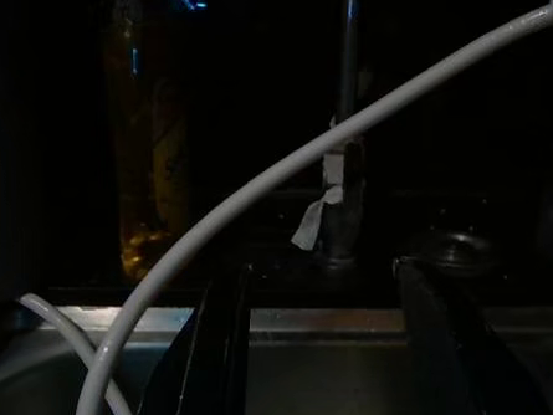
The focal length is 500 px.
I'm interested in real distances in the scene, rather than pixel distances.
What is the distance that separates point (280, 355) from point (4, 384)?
7.52 inches

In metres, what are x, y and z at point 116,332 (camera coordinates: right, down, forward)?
(-0.080, 0.062, 0.252)

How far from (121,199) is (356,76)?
0.202m

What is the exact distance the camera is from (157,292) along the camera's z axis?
265 millimetres

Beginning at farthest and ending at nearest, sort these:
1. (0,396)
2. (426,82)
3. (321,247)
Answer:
1. (321,247)
2. (0,396)
3. (426,82)

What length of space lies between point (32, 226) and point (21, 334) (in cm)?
8.1

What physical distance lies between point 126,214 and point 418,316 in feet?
1.100

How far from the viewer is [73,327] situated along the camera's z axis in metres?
0.376

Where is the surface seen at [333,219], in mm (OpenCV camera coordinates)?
(44, 9, 392)

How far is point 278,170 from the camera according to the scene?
0.934 feet

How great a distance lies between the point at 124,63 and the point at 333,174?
175 mm

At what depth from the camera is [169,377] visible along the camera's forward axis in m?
0.074

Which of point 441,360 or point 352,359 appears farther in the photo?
point 352,359

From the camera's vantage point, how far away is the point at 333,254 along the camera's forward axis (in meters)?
0.426

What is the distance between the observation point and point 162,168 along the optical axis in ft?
1.259

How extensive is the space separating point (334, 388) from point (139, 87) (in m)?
0.269

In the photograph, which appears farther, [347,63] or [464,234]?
[464,234]

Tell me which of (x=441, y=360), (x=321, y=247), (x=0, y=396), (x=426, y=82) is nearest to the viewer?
(x=441, y=360)

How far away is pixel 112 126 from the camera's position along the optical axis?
0.376 m

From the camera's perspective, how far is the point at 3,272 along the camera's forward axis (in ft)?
1.212

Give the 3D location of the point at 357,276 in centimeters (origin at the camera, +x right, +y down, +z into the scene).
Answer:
(6.7, 5.7, 42.1)

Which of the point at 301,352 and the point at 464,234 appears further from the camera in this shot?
the point at 464,234

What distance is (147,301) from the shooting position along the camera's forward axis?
261 millimetres
